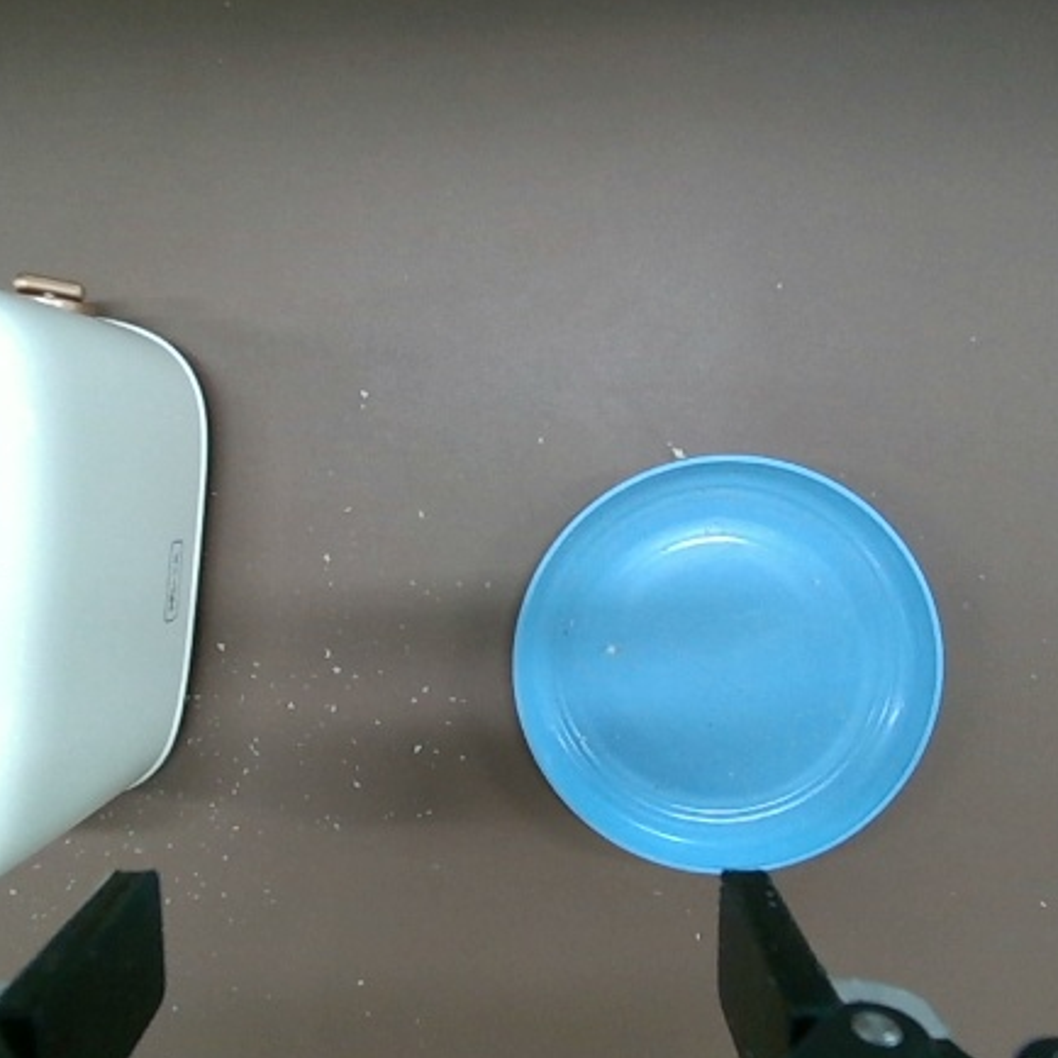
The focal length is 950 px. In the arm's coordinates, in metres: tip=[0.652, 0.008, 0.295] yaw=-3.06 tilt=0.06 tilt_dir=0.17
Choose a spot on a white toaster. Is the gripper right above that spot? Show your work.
White toaster: pixel (15, 442)
Spot straight below the gripper: (517, 608)
Offset right in the image ~ -0.158 m
Offset up in the image ~ 0.082 m
Image right, in the arm's axes = (cos(yaw), sin(yaw)) = (cos(-3.06), sin(-3.06)) = (-0.997, -0.082)
Image up, in the arm's axes = (-sin(yaw), cos(yaw)) = (0.082, -0.997)
Move = offset right * image right + offset up * image up = -0.158 * (-0.997, -0.082) + 0.082 * (0.082, -0.997) = (0.164, -0.069) m
New position = tip + move = (0.652, 0.008) + (0.164, -0.069) = (0.816, -0.061) m
Length of the move = sqrt(0.164**2 + (-0.069)**2) = 0.178 m
Lined up (within 0.02 m)? 0.178 >= 0.02, so no
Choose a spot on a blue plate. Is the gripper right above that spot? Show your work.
Blue plate: pixel (730, 666)
Spot straight below the gripper: (517, 608)
Offset right in the image ~ 0.101 m
Offset up in the image ~ -0.031 m
Image right, in the arm's axes = (cos(yaw), sin(yaw)) = (cos(-3.06), sin(-3.06)) = (-0.997, -0.082)
Image up, in the arm's axes = (-sin(yaw), cos(yaw)) = (0.082, -0.997)
Move = offset right * image right + offset up * image up = 0.101 * (-0.997, -0.082) + (-0.031) * (0.082, -0.997) = (-0.103, 0.023) m
New position = tip + move = (0.652, 0.008) + (-0.103, 0.023) = (0.549, 0.031) m
Length of the move = sqrt((-0.103)**2 + 0.023**2) = 0.106 m
Lined up (within 0.02 m)? 0.106 >= 0.02, so no
